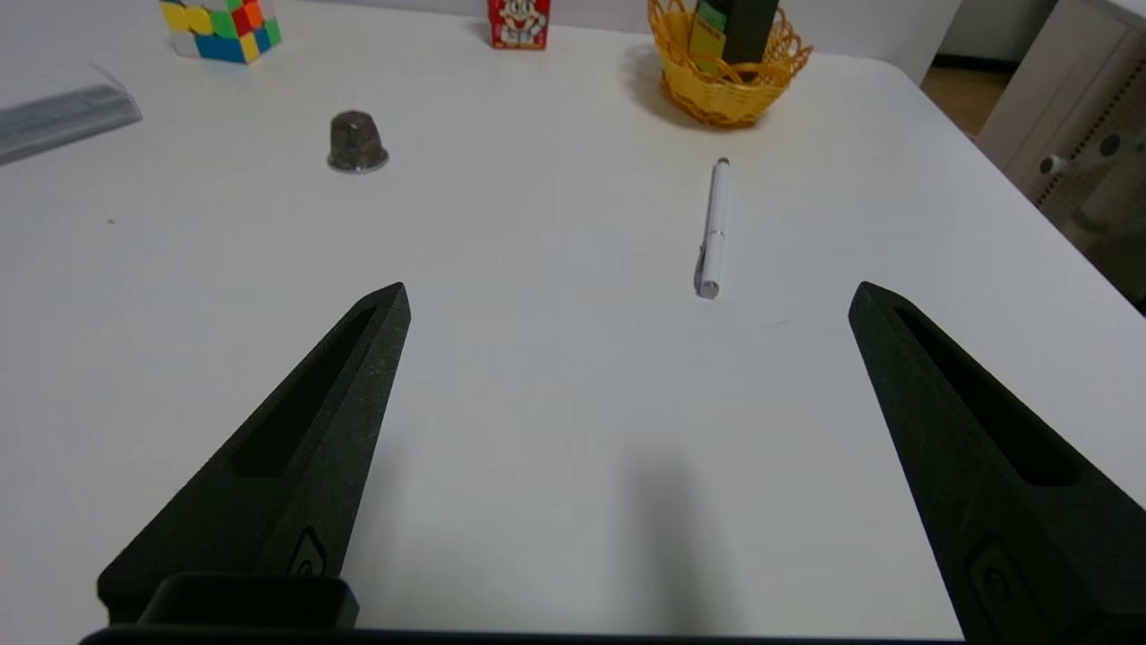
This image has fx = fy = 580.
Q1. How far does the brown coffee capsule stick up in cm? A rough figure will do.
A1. 3 centimetres

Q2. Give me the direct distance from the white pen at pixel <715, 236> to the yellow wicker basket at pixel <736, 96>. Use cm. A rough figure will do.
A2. 14 centimetres

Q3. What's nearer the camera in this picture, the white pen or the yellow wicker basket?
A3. The white pen

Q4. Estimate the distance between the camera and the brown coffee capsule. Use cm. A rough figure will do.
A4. 34 centimetres

